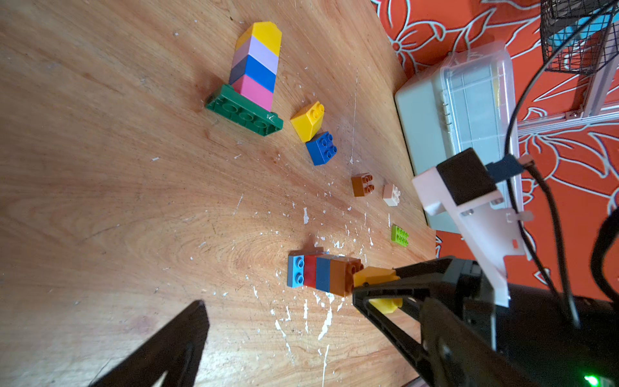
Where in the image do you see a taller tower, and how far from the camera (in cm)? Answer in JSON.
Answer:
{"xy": [257, 67], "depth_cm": 19.9}

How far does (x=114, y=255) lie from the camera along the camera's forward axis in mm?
141

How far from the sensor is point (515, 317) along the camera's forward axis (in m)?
0.139

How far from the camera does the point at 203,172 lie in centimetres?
18.7

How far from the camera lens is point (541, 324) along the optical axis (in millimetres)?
132

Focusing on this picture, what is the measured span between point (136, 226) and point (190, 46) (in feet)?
0.476

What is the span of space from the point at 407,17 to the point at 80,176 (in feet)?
2.056

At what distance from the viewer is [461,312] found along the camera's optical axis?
0.143m

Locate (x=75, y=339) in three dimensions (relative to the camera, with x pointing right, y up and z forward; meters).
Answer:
(-0.138, -0.083, 0.126)

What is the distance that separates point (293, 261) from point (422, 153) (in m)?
0.452

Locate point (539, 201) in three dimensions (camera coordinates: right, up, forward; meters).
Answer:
(0.668, -0.040, 0.637)

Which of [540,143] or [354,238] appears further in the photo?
[540,143]

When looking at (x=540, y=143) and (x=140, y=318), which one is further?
(x=540, y=143)

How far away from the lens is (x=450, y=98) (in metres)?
0.445

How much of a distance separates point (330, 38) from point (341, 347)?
43.9 cm

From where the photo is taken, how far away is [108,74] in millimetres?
146

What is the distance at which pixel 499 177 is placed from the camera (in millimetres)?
148

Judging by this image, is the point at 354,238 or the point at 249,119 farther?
the point at 354,238
